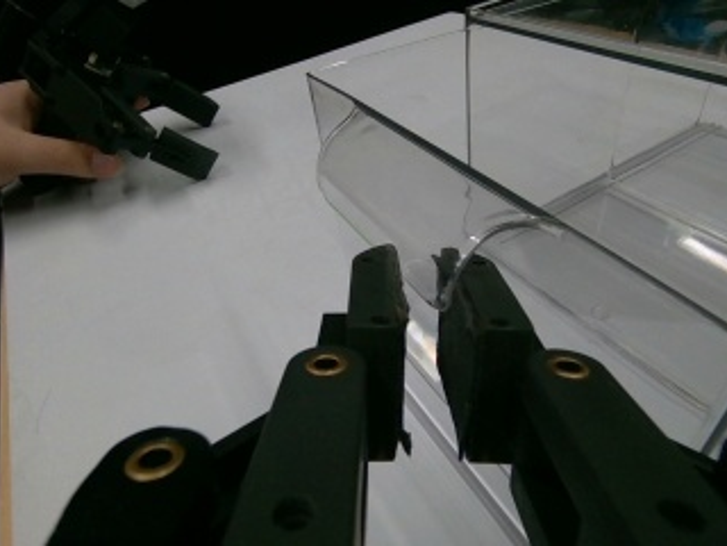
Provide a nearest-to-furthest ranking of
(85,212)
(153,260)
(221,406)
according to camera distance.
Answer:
(221,406) < (153,260) < (85,212)

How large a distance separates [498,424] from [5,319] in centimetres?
29.0

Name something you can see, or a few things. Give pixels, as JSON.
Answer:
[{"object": "drawer", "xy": [582, 260]}]

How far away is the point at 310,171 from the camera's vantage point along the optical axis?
34.7 centimetres

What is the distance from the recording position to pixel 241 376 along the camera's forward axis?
0.217 metres

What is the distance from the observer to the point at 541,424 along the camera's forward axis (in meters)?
0.067

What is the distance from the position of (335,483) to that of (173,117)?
0.468 meters

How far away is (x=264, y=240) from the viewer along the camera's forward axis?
0.292 meters

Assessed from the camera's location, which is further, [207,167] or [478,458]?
[207,167]

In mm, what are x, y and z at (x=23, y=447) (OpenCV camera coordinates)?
(-140, 72, 207)

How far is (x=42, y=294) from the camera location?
28.6 centimetres

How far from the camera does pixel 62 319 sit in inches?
10.45

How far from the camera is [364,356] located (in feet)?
0.258

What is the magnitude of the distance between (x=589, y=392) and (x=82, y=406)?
221mm

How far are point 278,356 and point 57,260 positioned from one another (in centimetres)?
17.9

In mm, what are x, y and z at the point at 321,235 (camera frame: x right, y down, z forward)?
(-24, -22, 287)

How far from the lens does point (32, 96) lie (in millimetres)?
336
